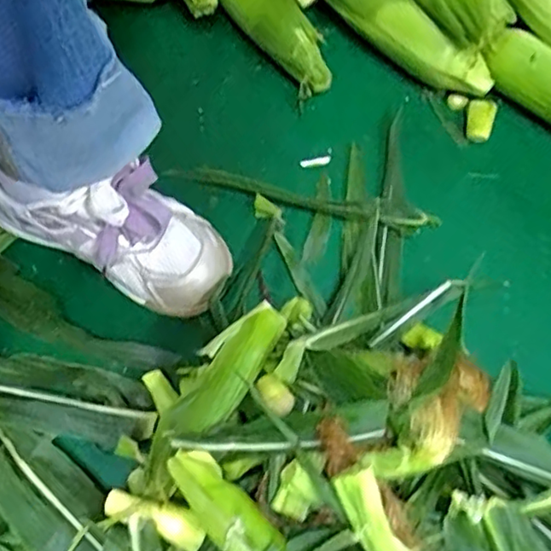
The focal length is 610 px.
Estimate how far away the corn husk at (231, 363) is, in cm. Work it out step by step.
Opposite edges: (276, 310), (170, 436)
Actual size ≈ 12.2 cm
Apparent size = √((276 − 170)² + (436 − 310)²) = 165 px
Distance from the camera = focal length × actual size / apparent size = 610 × 12.2 / 165 = 45.1 cm
